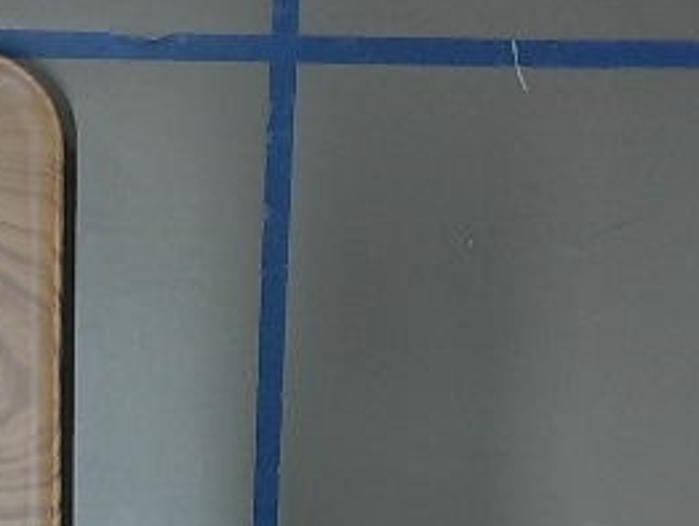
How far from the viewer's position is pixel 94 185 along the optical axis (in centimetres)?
46.8

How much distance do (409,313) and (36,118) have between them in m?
0.160

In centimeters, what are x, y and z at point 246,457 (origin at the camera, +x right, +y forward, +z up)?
(-4.0, 48.2, -7.6)

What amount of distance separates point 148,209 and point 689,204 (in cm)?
20.5

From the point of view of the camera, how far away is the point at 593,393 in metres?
0.497

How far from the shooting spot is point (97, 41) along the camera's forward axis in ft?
1.524

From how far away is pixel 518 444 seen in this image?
0.495 metres

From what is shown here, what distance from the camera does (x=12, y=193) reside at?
18.17 inches

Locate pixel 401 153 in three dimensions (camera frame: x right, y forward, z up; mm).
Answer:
(19, 482, 41)

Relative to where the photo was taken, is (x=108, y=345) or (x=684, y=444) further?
(x=684, y=444)

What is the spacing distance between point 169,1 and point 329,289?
12.3 centimetres

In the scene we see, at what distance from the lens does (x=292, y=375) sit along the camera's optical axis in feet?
1.582

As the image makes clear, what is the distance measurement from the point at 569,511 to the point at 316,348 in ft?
0.395

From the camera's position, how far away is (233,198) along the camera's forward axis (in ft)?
1.558

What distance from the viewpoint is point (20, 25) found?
46.0cm

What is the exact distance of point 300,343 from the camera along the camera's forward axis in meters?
0.482

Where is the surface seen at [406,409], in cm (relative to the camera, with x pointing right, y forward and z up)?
(2.2, 48.9, -5.7)

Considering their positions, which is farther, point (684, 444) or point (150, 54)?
point (684, 444)

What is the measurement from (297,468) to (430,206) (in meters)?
0.113

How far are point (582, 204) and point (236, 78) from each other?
0.458 feet
